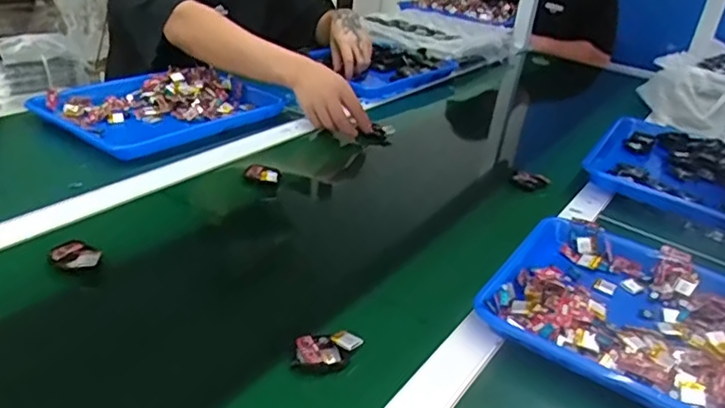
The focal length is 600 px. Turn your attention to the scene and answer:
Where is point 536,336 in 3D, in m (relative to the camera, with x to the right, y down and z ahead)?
(0.149, 0.114, 0.512)

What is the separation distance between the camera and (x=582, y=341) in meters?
0.523

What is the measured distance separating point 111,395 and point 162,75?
65.5cm

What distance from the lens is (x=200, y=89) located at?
0.986m

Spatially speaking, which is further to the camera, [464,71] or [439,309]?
[464,71]

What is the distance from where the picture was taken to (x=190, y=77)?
1002 millimetres

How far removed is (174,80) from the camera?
0.986 metres

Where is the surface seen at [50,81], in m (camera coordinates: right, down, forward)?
(-1.092, -0.429, 2.096)

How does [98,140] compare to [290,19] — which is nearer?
[98,140]

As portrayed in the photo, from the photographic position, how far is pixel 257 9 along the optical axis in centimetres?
130.3

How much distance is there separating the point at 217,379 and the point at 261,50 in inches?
29.54

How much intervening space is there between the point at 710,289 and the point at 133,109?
2.649ft

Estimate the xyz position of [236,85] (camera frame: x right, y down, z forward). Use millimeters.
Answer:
(-217, -204, 1029)

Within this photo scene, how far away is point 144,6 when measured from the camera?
103.3 cm

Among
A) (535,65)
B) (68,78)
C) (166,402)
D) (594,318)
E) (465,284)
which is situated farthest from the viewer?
(68,78)

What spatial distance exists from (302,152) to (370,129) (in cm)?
11.7

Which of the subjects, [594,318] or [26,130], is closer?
[594,318]

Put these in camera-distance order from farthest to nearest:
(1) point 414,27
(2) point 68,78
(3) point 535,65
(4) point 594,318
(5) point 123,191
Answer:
(2) point 68,78
(3) point 535,65
(1) point 414,27
(5) point 123,191
(4) point 594,318

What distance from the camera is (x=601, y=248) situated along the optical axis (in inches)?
27.02

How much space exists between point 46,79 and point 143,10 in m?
1.271

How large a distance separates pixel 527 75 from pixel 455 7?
490 millimetres

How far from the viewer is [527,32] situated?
1.638 meters

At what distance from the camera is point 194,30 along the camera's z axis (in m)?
0.973
